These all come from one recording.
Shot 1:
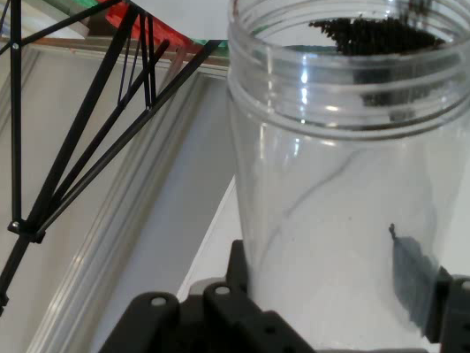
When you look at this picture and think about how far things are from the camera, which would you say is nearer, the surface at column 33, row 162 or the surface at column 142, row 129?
The surface at column 142, row 129.
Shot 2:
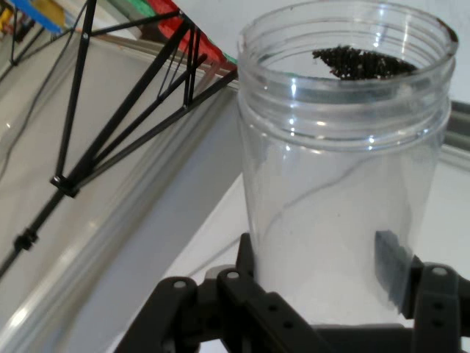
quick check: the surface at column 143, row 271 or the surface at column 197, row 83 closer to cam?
The surface at column 143, row 271.
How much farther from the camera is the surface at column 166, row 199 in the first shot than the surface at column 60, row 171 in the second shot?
0.21 metres.
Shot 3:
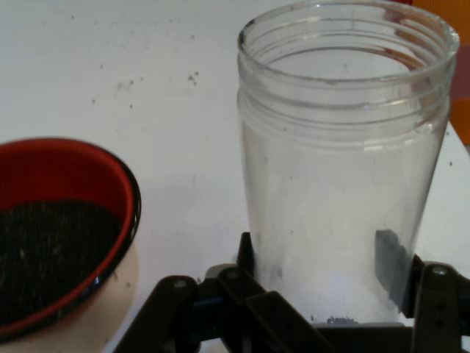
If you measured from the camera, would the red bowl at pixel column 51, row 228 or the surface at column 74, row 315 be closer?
The surface at column 74, row 315.
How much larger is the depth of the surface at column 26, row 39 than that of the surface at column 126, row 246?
About 0.31 metres.
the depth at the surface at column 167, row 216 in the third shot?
About 0.34 metres.
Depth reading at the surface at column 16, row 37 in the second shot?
About 3.13 metres.
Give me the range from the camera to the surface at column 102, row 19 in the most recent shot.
About 0.59 metres.
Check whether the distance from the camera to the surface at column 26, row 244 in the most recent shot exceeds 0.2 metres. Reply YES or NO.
YES.
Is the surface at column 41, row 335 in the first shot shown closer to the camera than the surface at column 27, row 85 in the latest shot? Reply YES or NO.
NO.
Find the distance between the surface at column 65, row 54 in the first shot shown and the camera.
About 2.08 metres.
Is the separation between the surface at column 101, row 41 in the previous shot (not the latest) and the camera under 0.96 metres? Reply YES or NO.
NO.
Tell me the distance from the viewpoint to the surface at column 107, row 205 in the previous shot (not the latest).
About 1.13 metres.
